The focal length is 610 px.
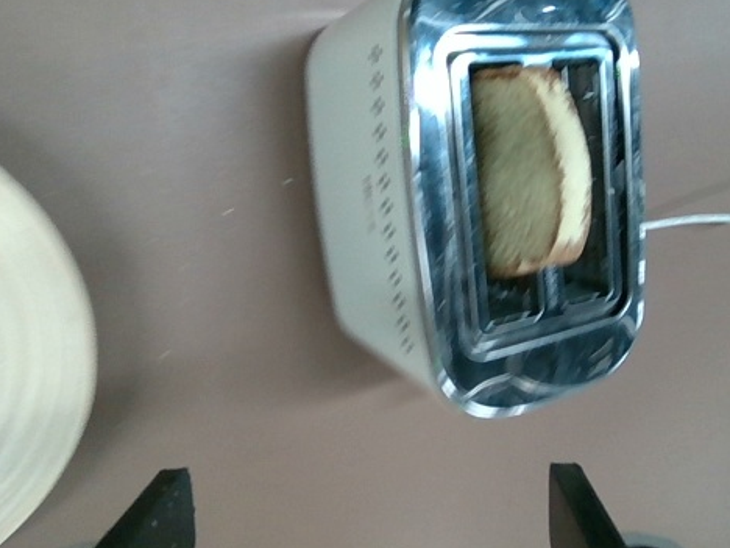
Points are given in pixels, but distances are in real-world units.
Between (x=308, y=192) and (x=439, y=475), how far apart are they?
0.904 feet

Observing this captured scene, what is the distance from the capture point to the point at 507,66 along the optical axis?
0.981 feet

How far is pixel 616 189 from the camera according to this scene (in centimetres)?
34.2

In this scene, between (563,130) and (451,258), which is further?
(451,258)

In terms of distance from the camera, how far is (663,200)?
592 millimetres

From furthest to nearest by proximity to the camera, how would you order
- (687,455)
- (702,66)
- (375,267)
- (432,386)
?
(687,455)
(702,66)
(375,267)
(432,386)

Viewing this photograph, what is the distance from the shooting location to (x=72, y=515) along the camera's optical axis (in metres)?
0.431

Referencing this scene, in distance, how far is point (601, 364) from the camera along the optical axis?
0.355 meters

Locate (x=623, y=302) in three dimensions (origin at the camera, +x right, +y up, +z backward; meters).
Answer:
(0.157, -0.017, -0.355)

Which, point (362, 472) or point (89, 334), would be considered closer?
point (89, 334)

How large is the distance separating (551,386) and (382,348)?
109 mm

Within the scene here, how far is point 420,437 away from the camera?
52.4cm

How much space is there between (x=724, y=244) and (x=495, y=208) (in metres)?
0.461

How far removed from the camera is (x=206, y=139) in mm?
423

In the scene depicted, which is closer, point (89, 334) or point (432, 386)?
point (432, 386)

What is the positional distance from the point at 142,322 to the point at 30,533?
15.7 cm

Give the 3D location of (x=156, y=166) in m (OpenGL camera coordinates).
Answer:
(-0.139, 0.072, -0.414)

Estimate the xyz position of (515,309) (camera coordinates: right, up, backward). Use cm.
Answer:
(8.3, -2.0, -32.7)

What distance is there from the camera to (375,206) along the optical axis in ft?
1.117

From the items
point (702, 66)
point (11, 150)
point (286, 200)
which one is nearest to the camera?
point (11, 150)

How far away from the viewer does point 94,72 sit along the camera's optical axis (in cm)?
39.2

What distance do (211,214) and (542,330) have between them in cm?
24.0

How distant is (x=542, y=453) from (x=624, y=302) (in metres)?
0.275
